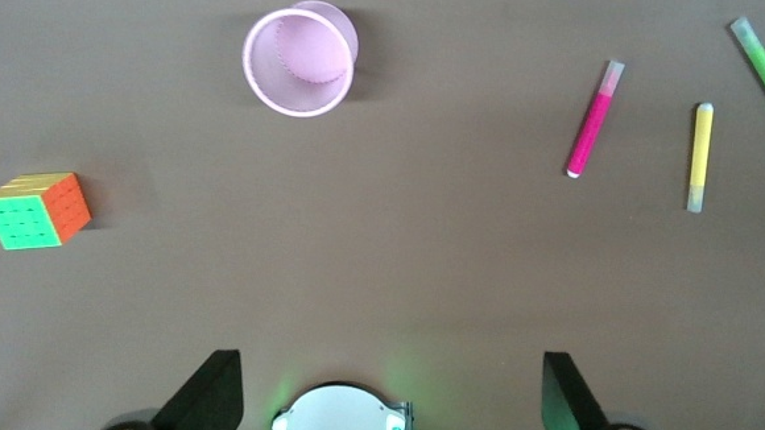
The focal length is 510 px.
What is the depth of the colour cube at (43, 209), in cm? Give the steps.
Actual size ≈ 7.8 cm
Opposite edges: (41, 174), (46, 247)
Apparent size = sqrt((46 - 41)^2 + (247 - 174)^2) = 73 px
Depth = focal length * actual size / apparent size = 510 * 7.8 / 73 = 54.5 cm
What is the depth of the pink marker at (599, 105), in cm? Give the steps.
Actual size ≈ 13.0 cm
Opposite edges: (571, 175), (617, 62)
Apparent size = sqrt((617 - 571)^2 + (175 - 62)^2) = 122 px
Depth = focal length * actual size / apparent size = 510 * 13.0 / 122 = 54.3 cm
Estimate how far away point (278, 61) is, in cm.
49.9
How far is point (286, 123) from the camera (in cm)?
54.4
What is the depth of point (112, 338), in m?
0.66
